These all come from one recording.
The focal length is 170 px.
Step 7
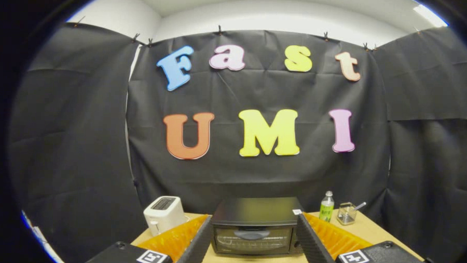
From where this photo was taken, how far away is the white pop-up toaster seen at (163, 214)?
53.9 centimeters
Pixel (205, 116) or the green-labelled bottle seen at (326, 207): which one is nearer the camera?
The green-labelled bottle seen at (326, 207)
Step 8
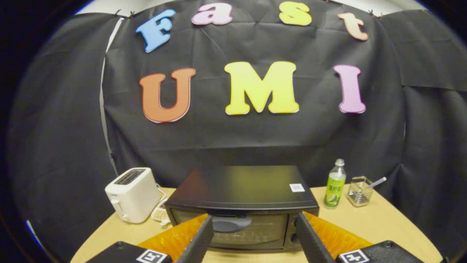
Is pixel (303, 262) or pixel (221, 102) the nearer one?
Pixel (303, 262)
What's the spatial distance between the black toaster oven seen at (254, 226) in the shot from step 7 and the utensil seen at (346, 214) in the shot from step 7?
50.4 centimeters
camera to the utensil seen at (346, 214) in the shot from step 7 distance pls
55.7 centimeters
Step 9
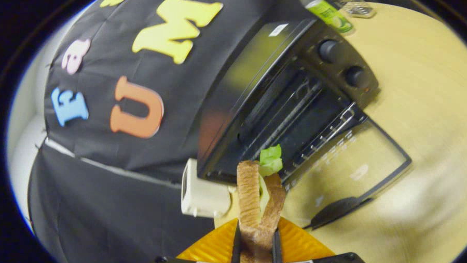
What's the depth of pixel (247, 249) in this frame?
9.0 centimeters
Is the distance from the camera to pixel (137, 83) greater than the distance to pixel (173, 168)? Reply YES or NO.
NO
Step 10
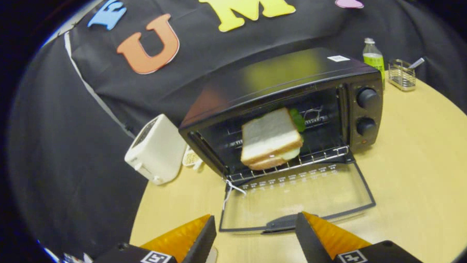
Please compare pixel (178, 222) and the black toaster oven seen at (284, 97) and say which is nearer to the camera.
The black toaster oven seen at (284, 97)
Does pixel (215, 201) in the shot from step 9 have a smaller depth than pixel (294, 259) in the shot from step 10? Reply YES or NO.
NO
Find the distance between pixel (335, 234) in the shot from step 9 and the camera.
19.2 centimeters
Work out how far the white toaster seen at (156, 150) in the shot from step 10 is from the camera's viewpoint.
45.5 centimeters
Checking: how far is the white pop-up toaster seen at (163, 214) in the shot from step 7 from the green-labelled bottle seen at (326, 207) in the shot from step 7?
69.5 centimeters
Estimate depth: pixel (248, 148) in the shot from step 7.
94.8 centimeters
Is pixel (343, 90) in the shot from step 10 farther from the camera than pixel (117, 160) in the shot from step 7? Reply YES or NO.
NO
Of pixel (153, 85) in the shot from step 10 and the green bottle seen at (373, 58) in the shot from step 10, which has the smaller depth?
The green bottle seen at (373, 58) in the shot from step 10
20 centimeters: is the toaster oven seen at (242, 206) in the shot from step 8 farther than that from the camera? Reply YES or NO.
YES
